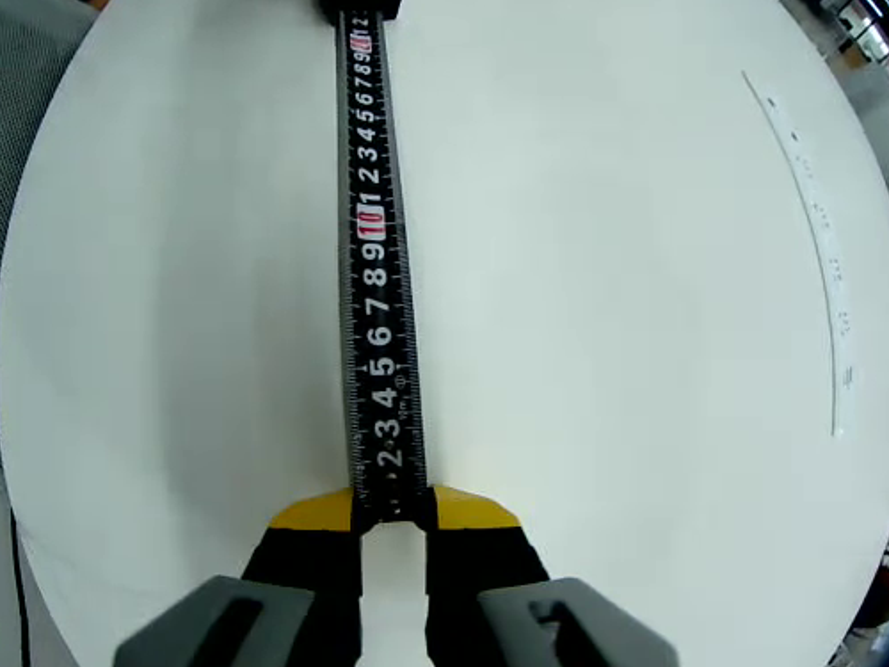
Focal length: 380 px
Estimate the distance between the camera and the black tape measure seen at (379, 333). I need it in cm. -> 12.1 centimeters
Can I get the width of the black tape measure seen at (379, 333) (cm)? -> 2.2 centimeters
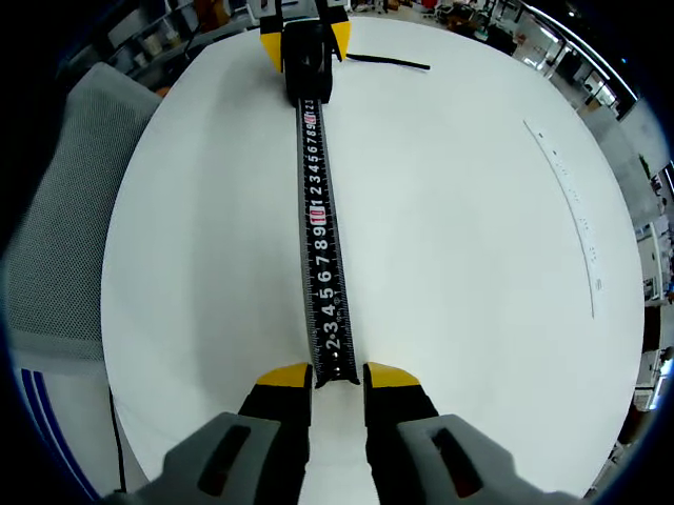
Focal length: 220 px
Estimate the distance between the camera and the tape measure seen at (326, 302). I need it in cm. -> 12.4 centimeters
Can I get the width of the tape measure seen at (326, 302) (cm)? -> 2.3 centimeters
